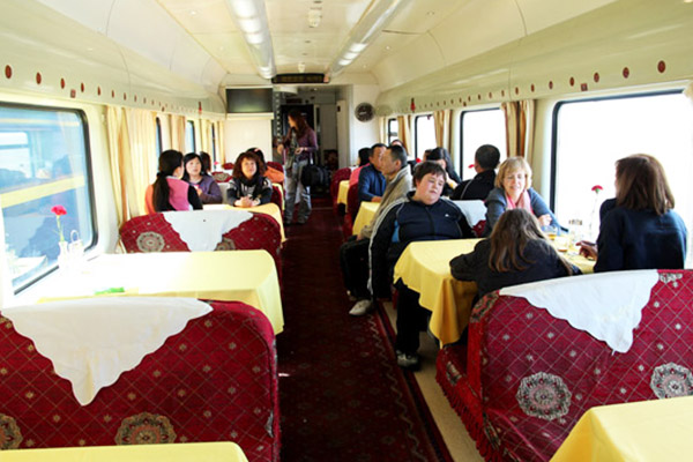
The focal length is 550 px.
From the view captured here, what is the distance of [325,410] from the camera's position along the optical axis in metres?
3.37

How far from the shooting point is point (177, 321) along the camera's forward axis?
204 cm

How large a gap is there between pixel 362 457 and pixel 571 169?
354cm

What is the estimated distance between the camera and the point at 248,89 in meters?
13.0

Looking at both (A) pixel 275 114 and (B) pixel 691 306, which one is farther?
(A) pixel 275 114

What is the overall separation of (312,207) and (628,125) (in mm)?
8436

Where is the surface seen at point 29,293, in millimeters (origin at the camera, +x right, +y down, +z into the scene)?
(-1812, 360, 3143)

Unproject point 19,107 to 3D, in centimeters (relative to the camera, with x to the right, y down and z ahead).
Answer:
(-198, -74, 332)

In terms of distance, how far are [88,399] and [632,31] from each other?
372 centimetres

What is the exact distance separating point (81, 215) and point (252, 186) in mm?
2369

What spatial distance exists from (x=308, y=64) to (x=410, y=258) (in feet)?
30.4

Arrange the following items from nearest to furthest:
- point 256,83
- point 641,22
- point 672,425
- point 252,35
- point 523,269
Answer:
1. point 672,425
2. point 523,269
3. point 641,22
4. point 252,35
5. point 256,83

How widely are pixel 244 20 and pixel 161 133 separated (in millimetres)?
2003

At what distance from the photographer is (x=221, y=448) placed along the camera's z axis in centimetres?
150

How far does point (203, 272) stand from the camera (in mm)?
3320

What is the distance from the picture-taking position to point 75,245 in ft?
11.0

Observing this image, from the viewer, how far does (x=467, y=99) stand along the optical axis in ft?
21.7

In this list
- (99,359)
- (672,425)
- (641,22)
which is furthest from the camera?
(641,22)

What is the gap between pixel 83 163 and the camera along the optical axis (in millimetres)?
4270

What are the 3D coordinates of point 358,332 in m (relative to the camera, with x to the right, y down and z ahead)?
(0.10, 0.85, 4.64)

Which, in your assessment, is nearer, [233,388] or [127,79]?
[233,388]

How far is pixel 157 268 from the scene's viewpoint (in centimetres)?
344

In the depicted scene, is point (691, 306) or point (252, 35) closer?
point (691, 306)
